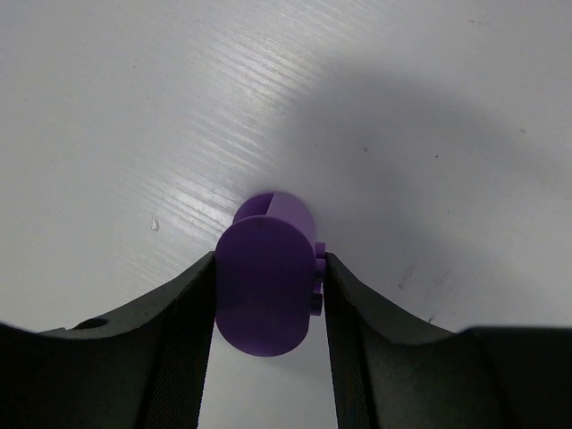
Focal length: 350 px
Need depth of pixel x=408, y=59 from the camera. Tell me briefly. It's 5.3 inches away.
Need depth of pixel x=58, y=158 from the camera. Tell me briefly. It's 6.3 inches away.
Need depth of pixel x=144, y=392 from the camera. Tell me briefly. It's 2.7 inches away.
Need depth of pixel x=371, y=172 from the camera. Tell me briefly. It's 5.9 inches away.
